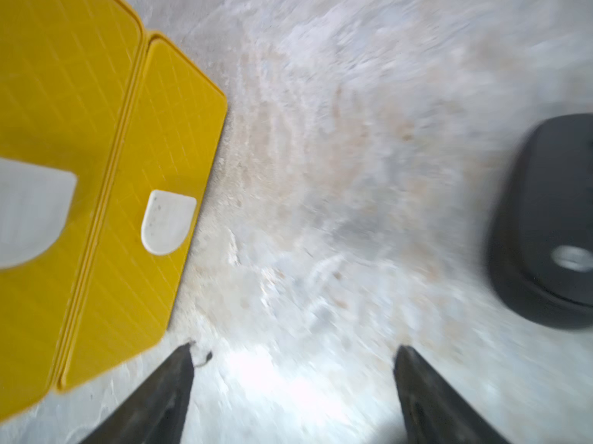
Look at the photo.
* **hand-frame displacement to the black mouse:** Right by 12.0 cm, up by 2.7 cm, forward by 3.5 cm
